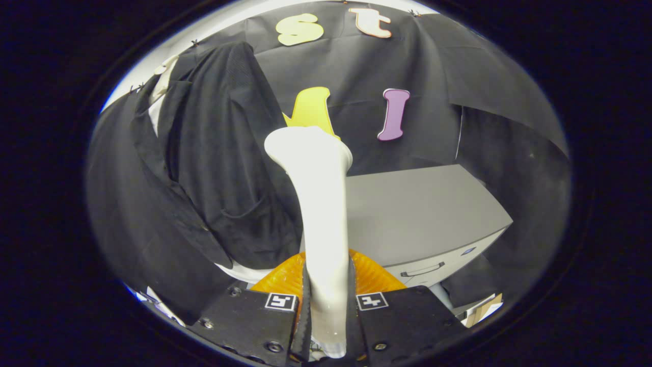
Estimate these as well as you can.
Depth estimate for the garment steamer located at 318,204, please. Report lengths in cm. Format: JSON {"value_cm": 12.2}
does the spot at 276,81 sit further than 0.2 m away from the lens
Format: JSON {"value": true}
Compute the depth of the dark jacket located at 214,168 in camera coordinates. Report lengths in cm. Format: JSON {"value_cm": 24.7}
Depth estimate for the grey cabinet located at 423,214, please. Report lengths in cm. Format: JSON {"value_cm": 32.1}
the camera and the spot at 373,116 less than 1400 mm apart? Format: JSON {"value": true}
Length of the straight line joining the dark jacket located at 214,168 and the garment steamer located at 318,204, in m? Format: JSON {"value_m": 0.243}
